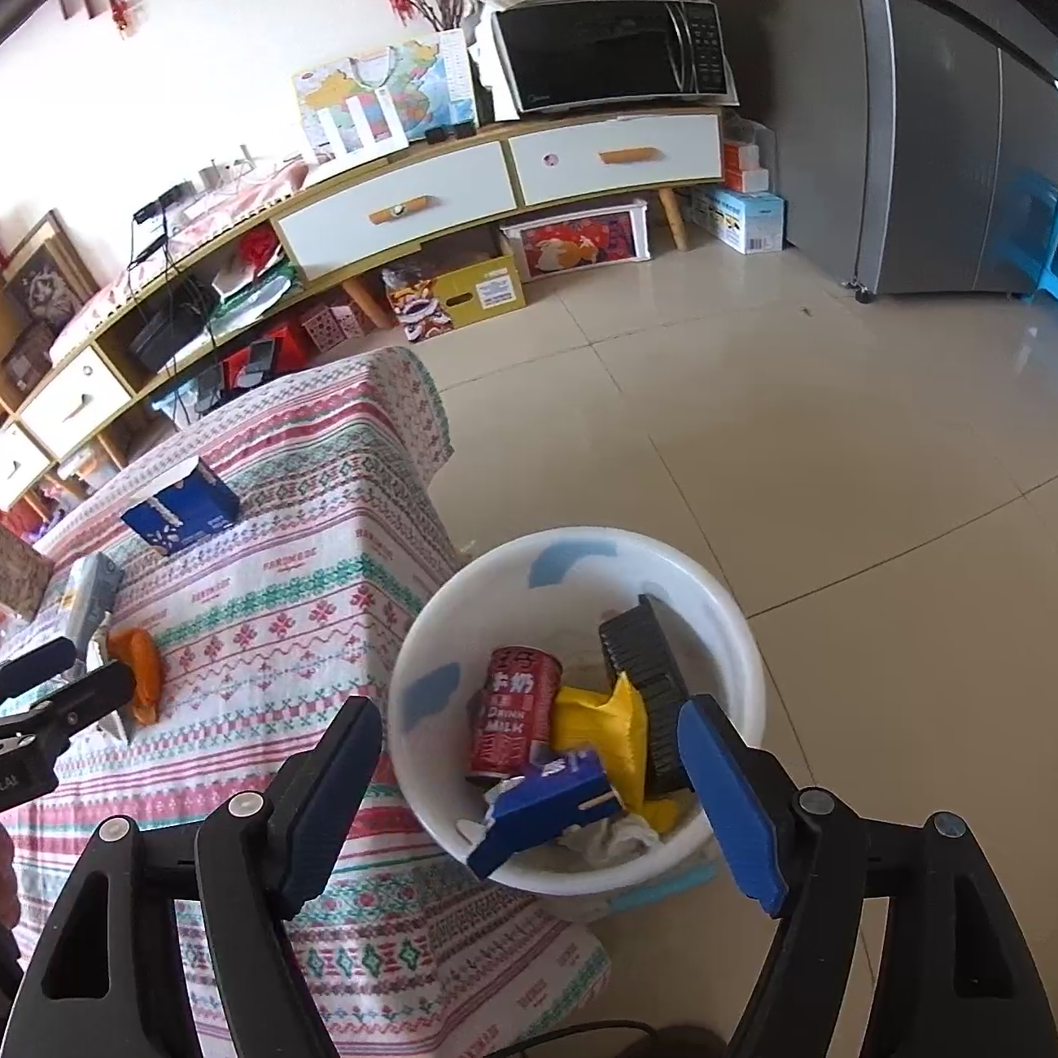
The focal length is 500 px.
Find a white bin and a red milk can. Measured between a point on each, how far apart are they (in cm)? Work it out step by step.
White bin: pixel (447, 602), depth ≈ 27.3 cm
Red milk can: pixel (512, 716), depth ≈ 27.9 cm
Gap in the image plane ≈ 7.5 cm
Depth gap = 27.9 − 27.3 = 0.6 cm
Distance = √(gap in the image plane² + depth gap²) = √(7.5² + 0.6²) = 7.5 cm
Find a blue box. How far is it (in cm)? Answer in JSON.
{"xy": [553, 806], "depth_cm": 17.5}
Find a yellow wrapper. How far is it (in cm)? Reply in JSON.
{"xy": [609, 732], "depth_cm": 25.0}
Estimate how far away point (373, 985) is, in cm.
16.0
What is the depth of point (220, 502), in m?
0.311
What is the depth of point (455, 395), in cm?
85.8
